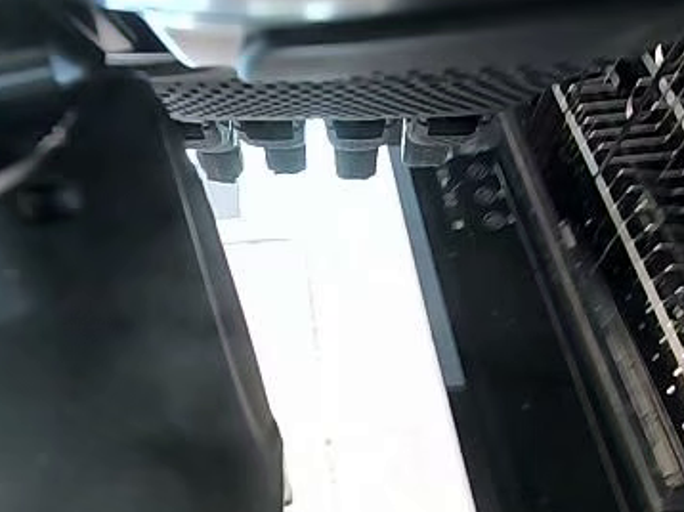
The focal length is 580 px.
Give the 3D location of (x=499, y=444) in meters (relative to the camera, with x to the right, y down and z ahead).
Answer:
(0.093, 0.113, 0.344)

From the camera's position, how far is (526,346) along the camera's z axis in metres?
0.384

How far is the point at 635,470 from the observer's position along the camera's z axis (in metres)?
0.347

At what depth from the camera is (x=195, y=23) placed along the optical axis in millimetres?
53

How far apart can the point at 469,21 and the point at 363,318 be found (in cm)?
30.0

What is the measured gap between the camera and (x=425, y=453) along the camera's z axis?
303mm

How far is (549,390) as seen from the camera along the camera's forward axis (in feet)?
1.210

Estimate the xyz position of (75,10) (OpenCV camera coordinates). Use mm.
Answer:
(-24, -22, 51)

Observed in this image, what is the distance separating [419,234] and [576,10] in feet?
1.244

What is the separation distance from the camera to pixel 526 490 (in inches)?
13.06

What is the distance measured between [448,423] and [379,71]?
0.281 metres

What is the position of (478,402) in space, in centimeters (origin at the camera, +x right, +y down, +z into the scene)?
(8.4, 9.1, 35.8)

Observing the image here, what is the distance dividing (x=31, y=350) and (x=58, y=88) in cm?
2.4

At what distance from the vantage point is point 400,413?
1.030 ft

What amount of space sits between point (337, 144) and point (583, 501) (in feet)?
0.970

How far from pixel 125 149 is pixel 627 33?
0.049 metres

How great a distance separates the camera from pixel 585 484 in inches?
13.33

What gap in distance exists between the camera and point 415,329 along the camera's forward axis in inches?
13.60
